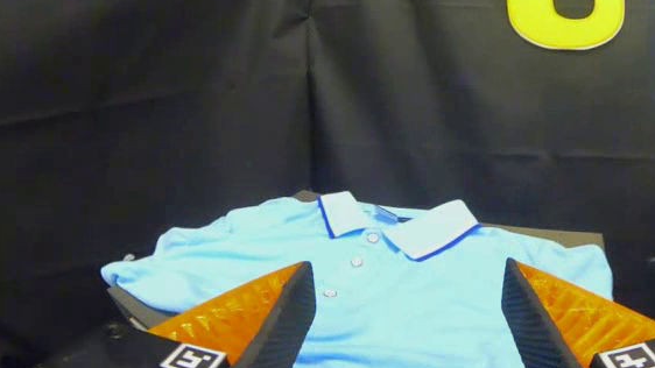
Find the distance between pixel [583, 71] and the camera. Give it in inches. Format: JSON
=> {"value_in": 25.8}
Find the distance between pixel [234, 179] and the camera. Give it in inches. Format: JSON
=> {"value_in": 32.9}
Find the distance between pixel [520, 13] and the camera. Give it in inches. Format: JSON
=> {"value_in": 27.1}
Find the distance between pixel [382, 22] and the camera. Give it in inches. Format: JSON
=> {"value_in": 31.7}
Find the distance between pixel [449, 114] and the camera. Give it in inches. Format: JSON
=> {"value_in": 33.0}
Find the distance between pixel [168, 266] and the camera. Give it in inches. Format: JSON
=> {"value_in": 12.2}
